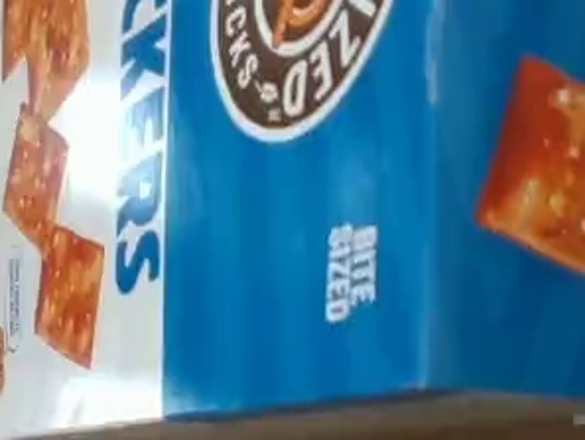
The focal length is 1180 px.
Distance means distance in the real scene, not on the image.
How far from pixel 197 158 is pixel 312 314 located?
0.166 feet

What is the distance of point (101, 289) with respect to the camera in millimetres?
241

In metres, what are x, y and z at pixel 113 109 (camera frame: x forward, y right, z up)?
(0.245, -0.036, 0.022)

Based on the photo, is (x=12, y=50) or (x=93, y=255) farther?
(x=12, y=50)

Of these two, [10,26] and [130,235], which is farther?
[10,26]

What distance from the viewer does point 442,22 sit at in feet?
0.521

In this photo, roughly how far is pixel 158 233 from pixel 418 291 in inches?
3.22

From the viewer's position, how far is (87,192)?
0.253 meters

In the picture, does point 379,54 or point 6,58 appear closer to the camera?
point 379,54

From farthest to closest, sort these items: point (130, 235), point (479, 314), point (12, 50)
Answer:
1. point (12, 50)
2. point (130, 235)
3. point (479, 314)

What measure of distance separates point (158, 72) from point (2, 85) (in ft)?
0.326

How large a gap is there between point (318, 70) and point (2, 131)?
0.495 ft

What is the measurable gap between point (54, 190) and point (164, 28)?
58mm

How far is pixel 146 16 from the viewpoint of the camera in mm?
238

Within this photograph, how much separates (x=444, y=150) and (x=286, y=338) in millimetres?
40

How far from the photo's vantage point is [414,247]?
152 millimetres

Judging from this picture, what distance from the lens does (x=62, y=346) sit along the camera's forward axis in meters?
0.259

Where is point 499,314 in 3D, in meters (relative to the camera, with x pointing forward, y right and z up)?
(0.149, 0.026, -0.012)

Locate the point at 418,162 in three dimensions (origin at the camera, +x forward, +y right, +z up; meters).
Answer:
(0.154, 0.016, 0.007)

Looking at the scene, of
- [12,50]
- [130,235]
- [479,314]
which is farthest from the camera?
[12,50]

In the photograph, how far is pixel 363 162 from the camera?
0.166 m

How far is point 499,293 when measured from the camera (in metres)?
0.150

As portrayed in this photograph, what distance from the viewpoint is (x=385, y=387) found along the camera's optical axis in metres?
0.152
